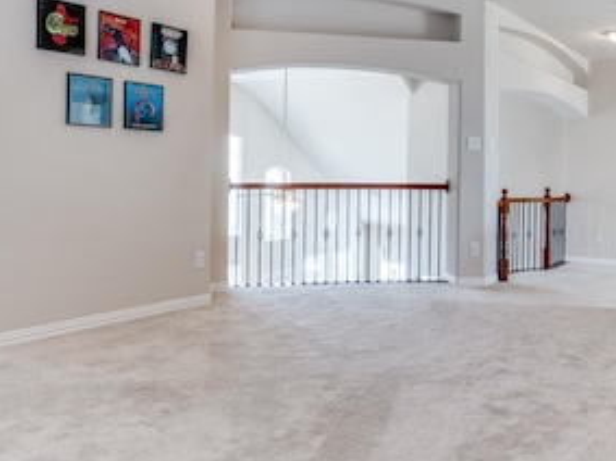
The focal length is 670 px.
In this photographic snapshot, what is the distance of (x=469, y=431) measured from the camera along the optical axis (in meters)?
2.73

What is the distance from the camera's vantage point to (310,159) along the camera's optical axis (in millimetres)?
11384

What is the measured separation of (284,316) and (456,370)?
1.72 m

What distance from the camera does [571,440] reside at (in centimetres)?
261

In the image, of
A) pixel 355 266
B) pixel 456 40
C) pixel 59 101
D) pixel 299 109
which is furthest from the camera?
pixel 299 109

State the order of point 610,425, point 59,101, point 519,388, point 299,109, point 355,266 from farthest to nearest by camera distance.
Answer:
point 299,109 > point 355,266 > point 59,101 > point 519,388 > point 610,425

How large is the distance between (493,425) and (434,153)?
627cm

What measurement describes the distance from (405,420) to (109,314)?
2.62 metres

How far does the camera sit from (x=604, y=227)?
343 inches

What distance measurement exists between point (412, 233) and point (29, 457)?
16.7 feet

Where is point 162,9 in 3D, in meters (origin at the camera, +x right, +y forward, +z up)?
(-1.05, 4.95, 1.62)

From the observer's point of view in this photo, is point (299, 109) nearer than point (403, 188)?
No

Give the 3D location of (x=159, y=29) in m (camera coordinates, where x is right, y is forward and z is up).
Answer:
(-1.06, 4.93, 1.47)

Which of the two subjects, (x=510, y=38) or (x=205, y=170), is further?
(x=510, y=38)

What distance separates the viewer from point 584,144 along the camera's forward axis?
8.90 m

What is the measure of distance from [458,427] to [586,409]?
2.10 ft

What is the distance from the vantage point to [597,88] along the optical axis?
876 centimetres

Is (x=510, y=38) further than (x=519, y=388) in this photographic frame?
Yes

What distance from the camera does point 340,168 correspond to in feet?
36.6

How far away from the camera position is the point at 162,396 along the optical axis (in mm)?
3241

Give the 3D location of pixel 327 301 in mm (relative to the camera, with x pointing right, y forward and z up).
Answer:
(181, 5591, -570)

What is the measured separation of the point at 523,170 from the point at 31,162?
6897mm

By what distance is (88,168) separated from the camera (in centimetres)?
461
